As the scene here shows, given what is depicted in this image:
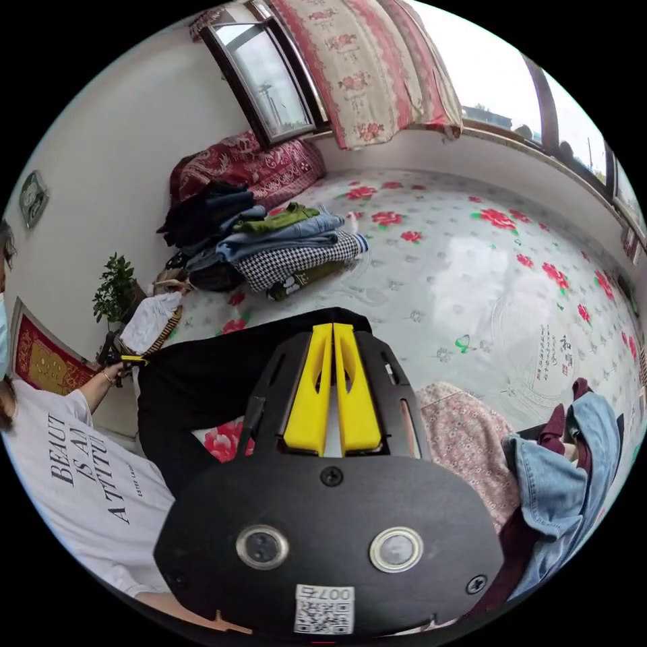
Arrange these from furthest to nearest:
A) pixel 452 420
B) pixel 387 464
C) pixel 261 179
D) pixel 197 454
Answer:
pixel 261 179 → pixel 197 454 → pixel 452 420 → pixel 387 464

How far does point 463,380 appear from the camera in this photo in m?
0.294

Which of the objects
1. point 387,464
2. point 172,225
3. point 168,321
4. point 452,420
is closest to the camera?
point 387,464

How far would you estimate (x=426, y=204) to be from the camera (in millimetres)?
619

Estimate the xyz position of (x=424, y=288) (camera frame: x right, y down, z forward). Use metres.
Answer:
(0.251, -0.103, 0.423)

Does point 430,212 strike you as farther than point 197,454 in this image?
Yes

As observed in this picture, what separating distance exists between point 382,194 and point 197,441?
3.806ft

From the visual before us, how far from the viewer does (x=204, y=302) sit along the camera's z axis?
66.5 centimetres

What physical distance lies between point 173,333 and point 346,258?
2.383 feet

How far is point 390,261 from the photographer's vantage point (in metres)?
0.501

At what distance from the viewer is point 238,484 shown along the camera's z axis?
1.60 inches

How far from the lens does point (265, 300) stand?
557 millimetres

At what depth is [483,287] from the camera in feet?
1.231

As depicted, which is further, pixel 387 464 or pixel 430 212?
pixel 430 212

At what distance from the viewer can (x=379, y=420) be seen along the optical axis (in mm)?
64

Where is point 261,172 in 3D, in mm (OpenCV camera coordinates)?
(-377, -951, 878)

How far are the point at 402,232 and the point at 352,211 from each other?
0.910ft

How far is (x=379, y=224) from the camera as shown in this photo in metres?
0.614

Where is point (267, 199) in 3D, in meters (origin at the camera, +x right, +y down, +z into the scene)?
(-0.325, -0.753, 0.921)

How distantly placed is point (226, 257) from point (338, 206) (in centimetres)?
64.9

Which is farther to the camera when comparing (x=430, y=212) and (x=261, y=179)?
(x=261, y=179)

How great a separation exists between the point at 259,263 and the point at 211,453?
1.509 feet

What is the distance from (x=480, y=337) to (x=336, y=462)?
43.1cm
